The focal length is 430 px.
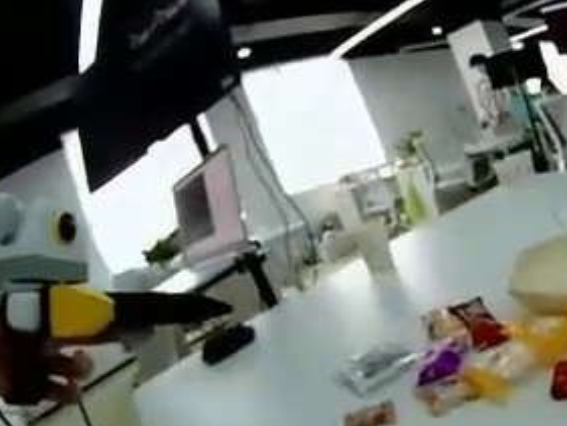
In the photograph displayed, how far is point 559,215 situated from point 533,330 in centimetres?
43.6

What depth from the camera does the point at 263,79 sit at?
522.8 cm

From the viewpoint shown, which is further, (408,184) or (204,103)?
(408,184)

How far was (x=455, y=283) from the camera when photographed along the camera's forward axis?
1.741ft

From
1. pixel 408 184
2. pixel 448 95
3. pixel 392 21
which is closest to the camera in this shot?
pixel 408 184

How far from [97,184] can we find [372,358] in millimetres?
963

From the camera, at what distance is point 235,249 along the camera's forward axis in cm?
98.0

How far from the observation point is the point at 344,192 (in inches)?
197.07

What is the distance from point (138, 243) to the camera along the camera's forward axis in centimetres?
423.8

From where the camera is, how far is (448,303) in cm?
47.6

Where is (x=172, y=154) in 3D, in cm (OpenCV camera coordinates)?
(-122.0, -66.7, 455.5)

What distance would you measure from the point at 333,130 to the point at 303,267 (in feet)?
5.901

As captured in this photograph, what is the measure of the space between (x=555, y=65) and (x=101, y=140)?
538.2cm

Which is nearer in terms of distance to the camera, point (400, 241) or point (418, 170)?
point (400, 241)

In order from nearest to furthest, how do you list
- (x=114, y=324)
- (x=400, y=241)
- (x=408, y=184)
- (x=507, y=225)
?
(x=114, y=324), (x=507, y=225), (x=400, y=241), (x=408, y=184)

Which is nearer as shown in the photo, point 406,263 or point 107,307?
point 107,307

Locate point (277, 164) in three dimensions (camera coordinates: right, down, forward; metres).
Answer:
(-0.083, -0.581, 5.111)

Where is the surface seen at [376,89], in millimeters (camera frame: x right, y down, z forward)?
(1183, -1715, 5589)

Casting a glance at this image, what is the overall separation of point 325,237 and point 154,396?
4486mm

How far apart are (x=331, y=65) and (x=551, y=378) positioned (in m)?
5.686

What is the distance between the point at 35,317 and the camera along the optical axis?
212 millimetres

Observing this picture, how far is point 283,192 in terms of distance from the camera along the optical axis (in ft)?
16.678

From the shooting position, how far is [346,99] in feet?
18.065
